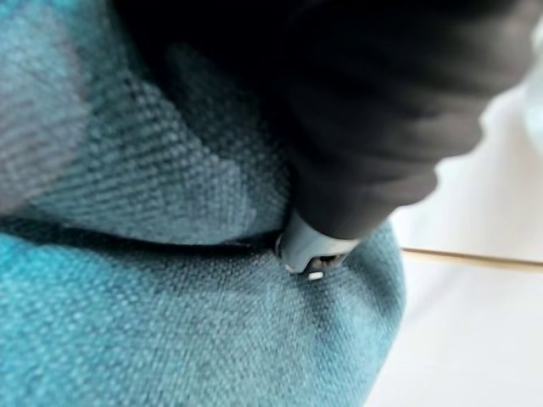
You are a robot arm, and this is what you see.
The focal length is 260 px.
The point at column 187, row 179 and the point at column 294, row 309 differ in depth, and the closer of them is the point at column 187, row 179.
The z-distance from the camera to the point at column 150, row 188 is 0.07 m.
The straight-line distance between the point at column 450, row 58 and the point at column 294, row 309 is 0.09 m.
The image puts the point at column 450, row 58 at a depth of 0.04 m.
Looking through the camera, the point at column 73, row 174 is about 0.06 m away.
The range from the camera to the point at column 22, row 352 is 0.06 m.
The point at column 75, row 261 sits 0.07 m from the camera.
As the crow flies, the point at column 75, row 261 to the point at column 73, row 174 is 0.03 m.
